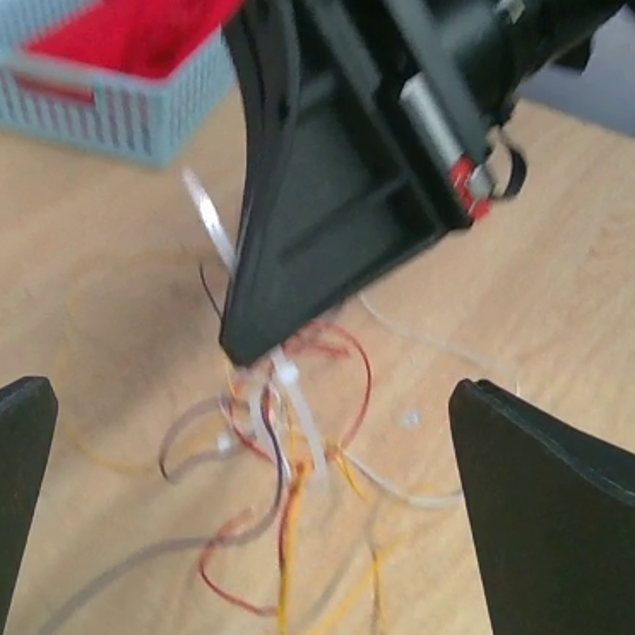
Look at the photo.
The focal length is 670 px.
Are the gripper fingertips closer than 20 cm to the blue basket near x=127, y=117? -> No.
